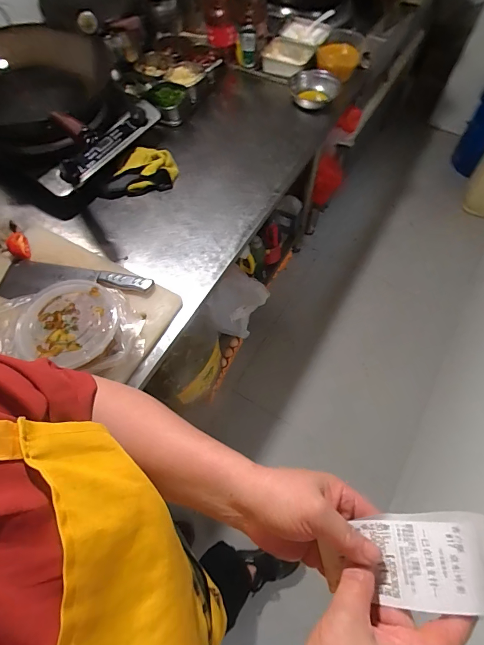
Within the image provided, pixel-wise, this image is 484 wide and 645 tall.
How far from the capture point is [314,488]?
0.283 meters

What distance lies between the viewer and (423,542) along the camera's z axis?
0.861ft

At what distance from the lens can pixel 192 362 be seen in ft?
4.058

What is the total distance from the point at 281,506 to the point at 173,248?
23.28 inches

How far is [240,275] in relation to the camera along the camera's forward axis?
3.651ft

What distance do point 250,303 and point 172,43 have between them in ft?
2.621

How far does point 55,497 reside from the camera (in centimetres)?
20.5

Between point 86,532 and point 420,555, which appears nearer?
point 86,532

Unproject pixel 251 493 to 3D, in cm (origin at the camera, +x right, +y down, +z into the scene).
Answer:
(0.8, 14.0, 28.8)

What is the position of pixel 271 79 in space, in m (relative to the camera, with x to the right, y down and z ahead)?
(0.087, -0.709, 1.028)

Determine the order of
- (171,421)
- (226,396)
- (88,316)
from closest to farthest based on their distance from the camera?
1. (171,421)
2. (88,316)
3. (226,396)

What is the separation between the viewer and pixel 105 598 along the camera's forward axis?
0.202 m

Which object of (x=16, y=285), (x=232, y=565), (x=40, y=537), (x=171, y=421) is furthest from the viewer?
(x=232, y=565)

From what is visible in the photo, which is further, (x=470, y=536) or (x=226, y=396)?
(x=226, y=396)

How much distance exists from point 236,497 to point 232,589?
87.1 cm

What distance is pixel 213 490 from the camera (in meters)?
0.308

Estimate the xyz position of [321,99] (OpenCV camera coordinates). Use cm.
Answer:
(22.0, -61.5, 97.0)

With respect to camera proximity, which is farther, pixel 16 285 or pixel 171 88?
pixel 171 88

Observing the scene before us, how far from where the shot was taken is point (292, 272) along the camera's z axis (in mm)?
1852

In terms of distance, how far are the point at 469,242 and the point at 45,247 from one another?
6.268 feet

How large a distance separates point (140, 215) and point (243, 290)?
1.357 feet

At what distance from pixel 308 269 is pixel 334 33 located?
101.6cm

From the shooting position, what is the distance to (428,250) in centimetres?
188.4
